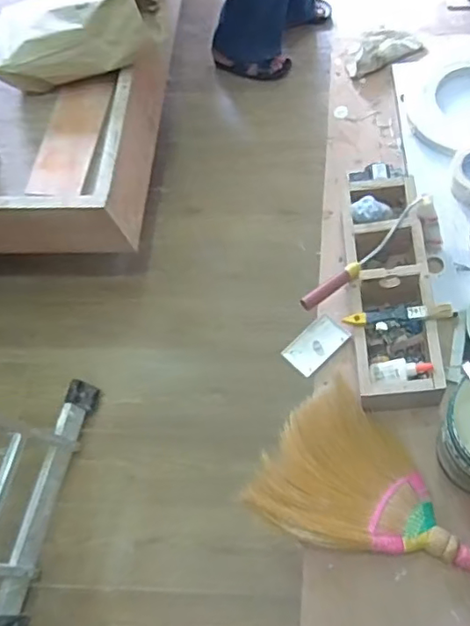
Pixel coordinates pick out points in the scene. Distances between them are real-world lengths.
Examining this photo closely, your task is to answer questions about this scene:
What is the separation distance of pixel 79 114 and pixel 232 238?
544mm

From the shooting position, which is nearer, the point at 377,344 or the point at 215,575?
the point at 377,344

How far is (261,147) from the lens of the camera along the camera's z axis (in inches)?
76.52

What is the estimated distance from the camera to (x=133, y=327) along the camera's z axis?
1822mm

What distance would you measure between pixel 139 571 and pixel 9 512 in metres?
0.347

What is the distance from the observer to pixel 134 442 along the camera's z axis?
63.71 inches

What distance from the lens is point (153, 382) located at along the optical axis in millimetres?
1706

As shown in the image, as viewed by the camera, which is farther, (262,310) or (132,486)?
(262,310)

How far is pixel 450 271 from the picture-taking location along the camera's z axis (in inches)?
39.88

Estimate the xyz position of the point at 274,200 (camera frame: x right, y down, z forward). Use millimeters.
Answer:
(144, -355, 1892)

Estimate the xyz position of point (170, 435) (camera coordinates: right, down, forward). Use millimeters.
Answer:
(-168, 354, 1619)

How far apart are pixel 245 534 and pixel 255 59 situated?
153.8 cm

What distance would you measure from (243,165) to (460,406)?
127.5 cm

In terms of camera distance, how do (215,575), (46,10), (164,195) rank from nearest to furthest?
(215,575) → (46,10) → (164,195)

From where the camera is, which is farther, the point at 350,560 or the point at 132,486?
the point at 132,486

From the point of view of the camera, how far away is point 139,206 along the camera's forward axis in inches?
66.24

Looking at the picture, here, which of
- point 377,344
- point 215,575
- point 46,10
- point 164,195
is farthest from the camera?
point 164,195

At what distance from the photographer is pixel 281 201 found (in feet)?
6.191

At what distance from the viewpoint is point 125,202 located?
62.24 inches

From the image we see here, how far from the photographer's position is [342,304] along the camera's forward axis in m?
1.047

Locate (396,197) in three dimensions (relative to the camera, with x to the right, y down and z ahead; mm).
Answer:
(305, -211, 1038)

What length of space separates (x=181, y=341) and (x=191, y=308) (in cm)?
11.7

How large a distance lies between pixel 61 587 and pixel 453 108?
1462 millimetres
